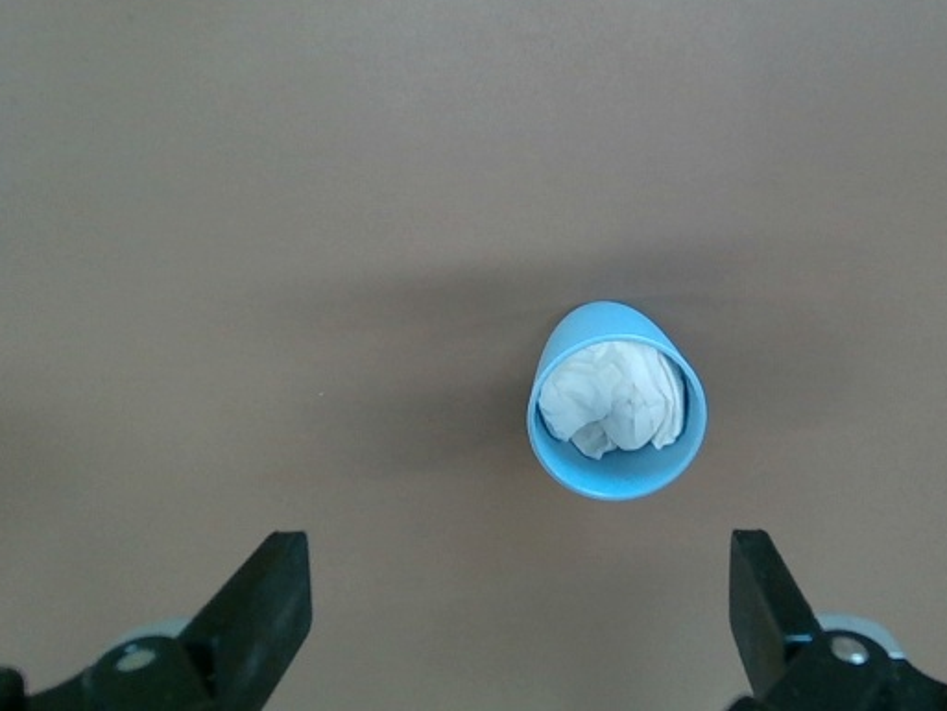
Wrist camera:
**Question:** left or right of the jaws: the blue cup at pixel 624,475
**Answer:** right

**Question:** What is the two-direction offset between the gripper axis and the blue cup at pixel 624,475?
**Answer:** 3.7 centimetres to the right, 4.7 centimetres down

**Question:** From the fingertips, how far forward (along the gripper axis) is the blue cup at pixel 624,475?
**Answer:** about 17.0 centimetres

